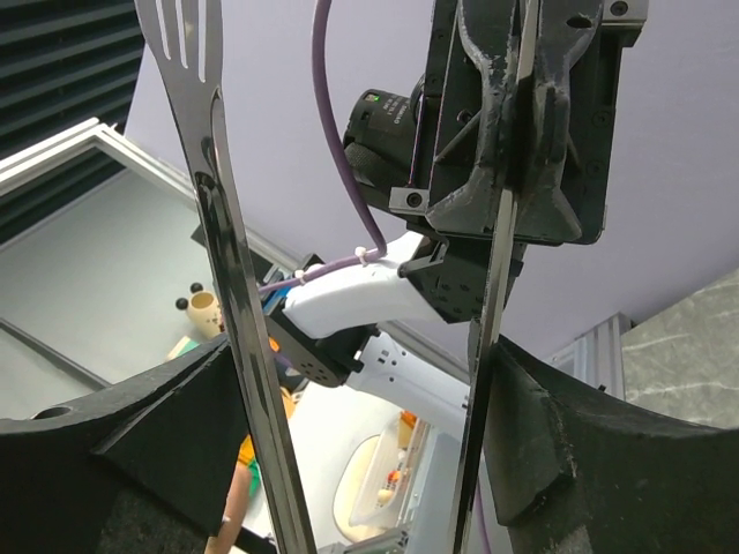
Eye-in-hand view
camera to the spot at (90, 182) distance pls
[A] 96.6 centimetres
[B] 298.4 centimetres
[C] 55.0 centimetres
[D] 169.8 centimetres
B
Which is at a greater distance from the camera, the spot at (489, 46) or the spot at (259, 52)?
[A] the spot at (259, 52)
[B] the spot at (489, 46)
A
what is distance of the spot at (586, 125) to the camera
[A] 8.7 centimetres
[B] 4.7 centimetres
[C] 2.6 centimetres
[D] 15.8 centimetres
D
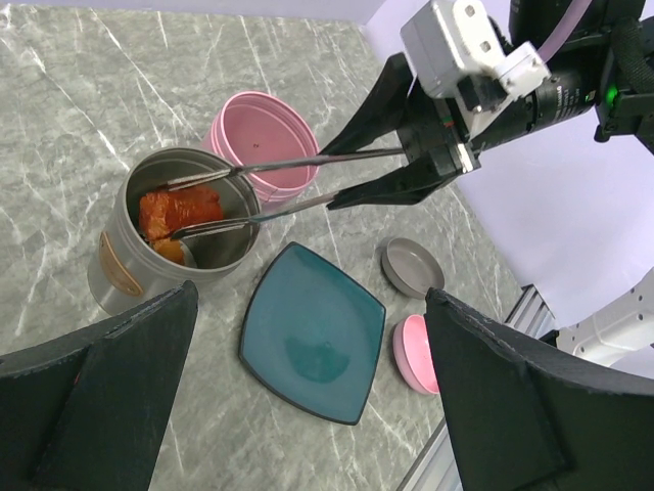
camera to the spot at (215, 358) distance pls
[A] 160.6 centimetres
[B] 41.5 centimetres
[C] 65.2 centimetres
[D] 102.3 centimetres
B
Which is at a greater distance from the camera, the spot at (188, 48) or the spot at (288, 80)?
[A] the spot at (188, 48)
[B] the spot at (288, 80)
B
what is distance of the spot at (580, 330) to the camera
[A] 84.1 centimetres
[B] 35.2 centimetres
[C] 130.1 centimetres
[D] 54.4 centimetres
D
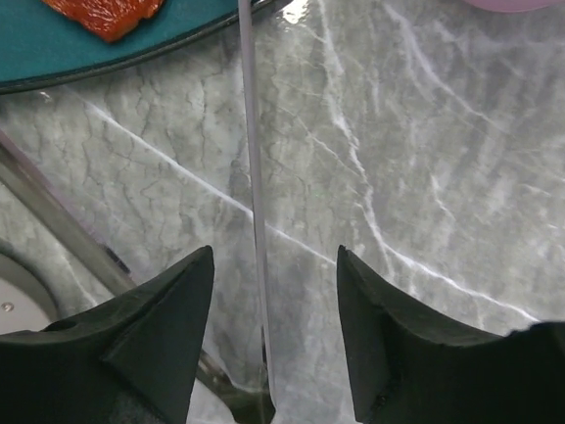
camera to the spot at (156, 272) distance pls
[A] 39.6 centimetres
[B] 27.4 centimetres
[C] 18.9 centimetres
C
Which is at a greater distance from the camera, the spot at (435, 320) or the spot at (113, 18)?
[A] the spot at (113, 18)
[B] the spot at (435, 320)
A
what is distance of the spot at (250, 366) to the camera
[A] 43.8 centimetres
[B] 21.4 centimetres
B
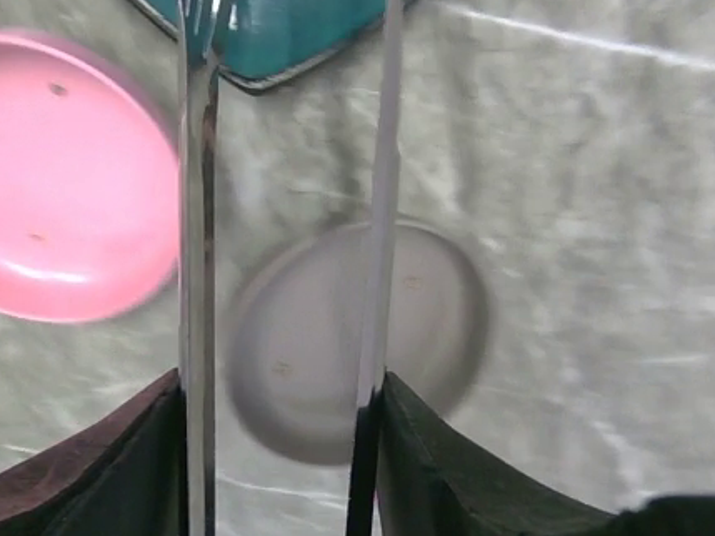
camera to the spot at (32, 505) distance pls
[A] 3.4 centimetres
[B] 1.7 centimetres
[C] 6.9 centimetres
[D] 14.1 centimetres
C
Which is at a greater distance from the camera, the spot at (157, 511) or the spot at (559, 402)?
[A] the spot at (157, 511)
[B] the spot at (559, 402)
B
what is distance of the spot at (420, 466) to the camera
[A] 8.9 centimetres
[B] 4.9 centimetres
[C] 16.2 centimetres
A
